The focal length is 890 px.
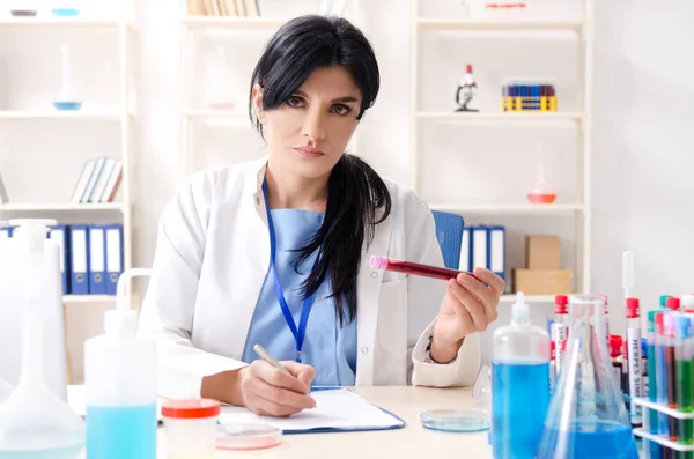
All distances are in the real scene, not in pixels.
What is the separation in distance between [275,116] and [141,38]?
2.39 m

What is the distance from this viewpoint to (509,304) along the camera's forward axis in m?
3.92

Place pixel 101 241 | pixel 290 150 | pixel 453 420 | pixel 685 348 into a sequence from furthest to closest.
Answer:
1. pixel 101 241
2. pixel 290 150
3. pixel 453 420
4. pixel 685 348

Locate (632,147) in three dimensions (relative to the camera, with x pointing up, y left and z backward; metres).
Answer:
(0.37, -1.30, -4.04)

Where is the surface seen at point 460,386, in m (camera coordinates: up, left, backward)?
(-0.29, -0.21, -1.65)

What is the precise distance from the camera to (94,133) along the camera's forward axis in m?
3.98

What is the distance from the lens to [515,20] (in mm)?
3762

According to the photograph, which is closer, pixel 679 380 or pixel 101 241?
pixel 679 380

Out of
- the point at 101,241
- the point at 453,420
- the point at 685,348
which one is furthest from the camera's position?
the point at 101,241

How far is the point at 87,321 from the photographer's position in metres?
3.99

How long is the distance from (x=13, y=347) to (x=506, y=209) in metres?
2.85

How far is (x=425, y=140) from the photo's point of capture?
4.03 metres

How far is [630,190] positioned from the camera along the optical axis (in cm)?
404

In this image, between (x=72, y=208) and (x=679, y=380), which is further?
(x=72, y=208)

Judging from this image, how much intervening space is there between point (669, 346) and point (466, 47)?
126 inches

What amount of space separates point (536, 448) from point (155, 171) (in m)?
3.17

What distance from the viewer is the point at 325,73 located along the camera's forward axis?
5.75 feet

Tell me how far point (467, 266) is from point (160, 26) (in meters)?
1.73

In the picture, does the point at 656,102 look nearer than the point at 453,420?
No

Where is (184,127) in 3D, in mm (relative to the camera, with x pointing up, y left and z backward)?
(438, 699, -3818)

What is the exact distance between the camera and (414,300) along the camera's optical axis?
1888 millimetres

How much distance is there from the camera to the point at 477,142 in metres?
4.05

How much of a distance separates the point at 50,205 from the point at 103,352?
3.00 m
